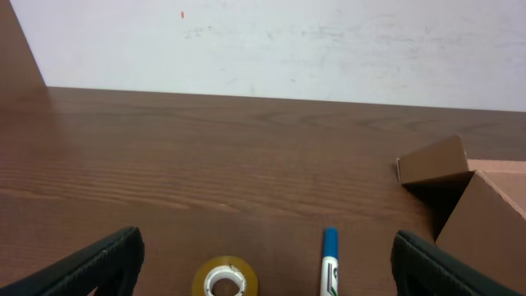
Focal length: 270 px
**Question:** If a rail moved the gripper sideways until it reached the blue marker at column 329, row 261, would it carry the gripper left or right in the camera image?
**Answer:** right

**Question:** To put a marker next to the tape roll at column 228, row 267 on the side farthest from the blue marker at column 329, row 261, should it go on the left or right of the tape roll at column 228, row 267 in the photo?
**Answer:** left

